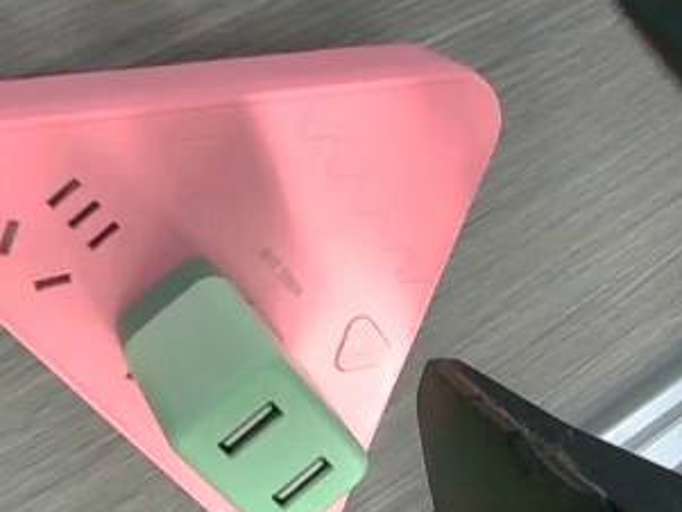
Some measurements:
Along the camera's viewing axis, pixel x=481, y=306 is 30 cm out.
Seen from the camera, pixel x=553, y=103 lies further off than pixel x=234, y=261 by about 10 cm.
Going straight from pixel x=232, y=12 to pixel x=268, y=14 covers 1 cm.
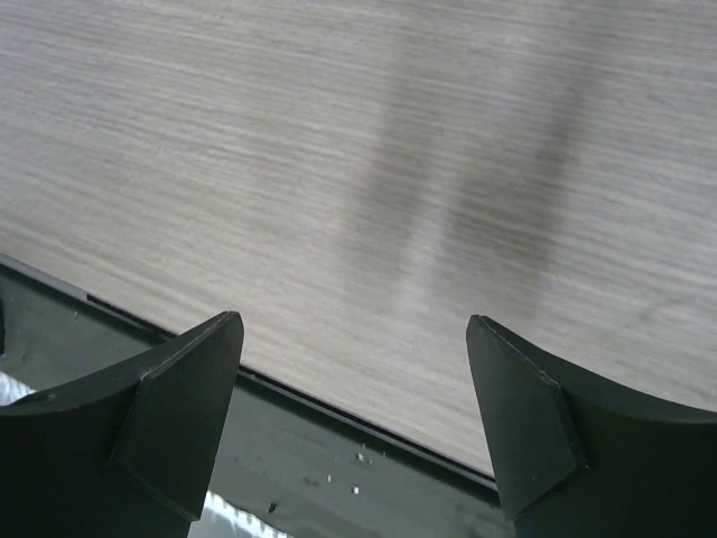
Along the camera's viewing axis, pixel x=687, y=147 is 15 cm out.
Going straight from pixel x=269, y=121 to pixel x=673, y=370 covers 21 cm.
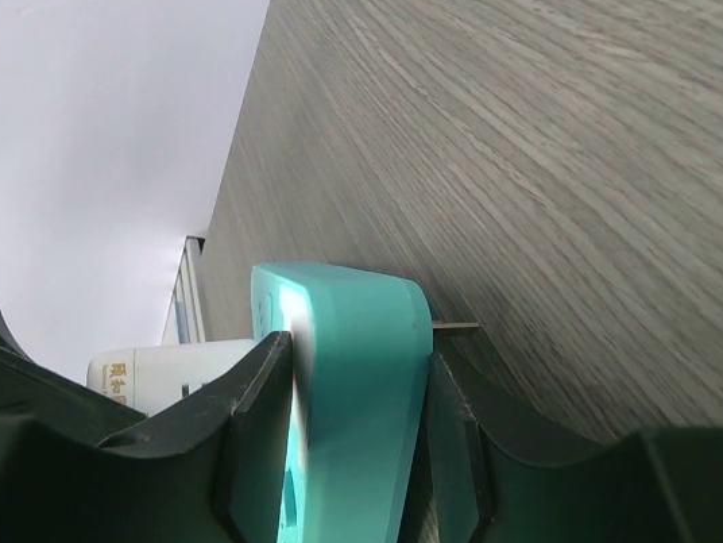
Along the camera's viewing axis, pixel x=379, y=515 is 14 cm out.
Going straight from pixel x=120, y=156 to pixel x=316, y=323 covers 41 cm.
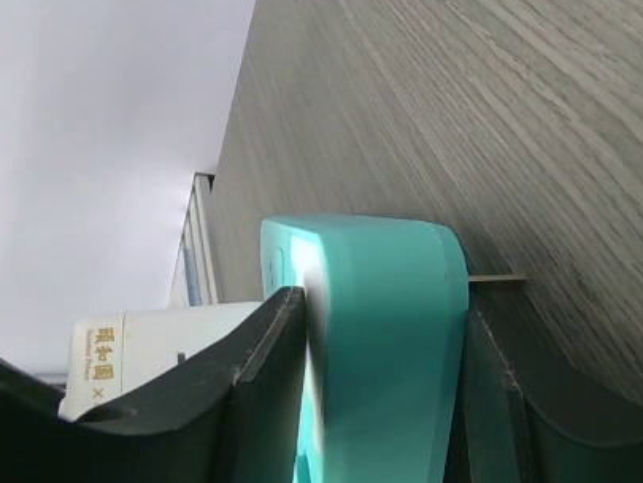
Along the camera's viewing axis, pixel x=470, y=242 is 16 cm out.
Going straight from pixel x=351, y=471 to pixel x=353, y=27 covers 18 cm.
